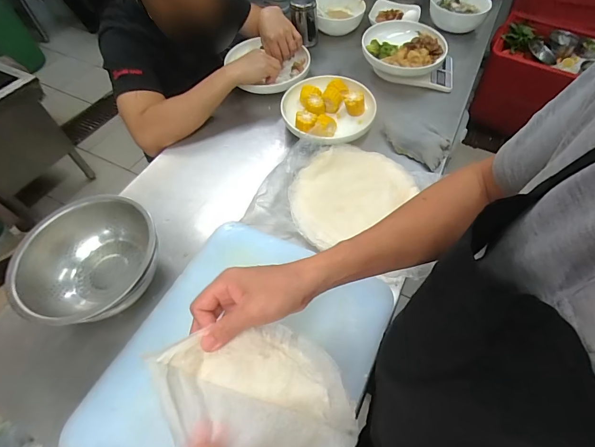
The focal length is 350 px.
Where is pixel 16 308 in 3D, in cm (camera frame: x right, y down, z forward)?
(-38.3, 11.4, 54.1)

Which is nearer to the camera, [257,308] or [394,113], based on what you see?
[257,308]

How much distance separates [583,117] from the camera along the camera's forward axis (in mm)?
234

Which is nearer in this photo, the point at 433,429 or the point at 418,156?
the point at 433,429

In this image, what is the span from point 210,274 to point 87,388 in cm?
23.3

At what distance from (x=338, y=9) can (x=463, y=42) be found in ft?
1.353

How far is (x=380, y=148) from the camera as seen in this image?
0.773 meters

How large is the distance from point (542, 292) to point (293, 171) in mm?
574

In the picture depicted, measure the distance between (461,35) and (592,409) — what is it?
114.2cm

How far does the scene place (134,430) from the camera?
0.514 metres

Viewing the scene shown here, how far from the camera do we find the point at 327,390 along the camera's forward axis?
1.242ft

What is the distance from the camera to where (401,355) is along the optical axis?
1.032ft

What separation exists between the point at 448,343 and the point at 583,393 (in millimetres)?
101

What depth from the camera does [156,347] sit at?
573 mm

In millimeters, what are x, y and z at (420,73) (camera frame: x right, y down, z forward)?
(316, -384, 840)

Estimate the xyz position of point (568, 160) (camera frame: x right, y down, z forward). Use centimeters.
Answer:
(18.6, -4.3, 21.9)

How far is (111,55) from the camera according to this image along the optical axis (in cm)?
84.2

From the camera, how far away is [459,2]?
38.98 inches

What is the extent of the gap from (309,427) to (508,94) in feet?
6.029

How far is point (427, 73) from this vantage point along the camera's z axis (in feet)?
2.762

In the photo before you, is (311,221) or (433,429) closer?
(433,429)

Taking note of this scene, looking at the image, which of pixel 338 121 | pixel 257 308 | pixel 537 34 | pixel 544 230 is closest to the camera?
pixel 544 230

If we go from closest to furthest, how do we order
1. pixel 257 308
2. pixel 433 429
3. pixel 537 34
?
pixel 433 429
pixel 257 308
pixel 537 34
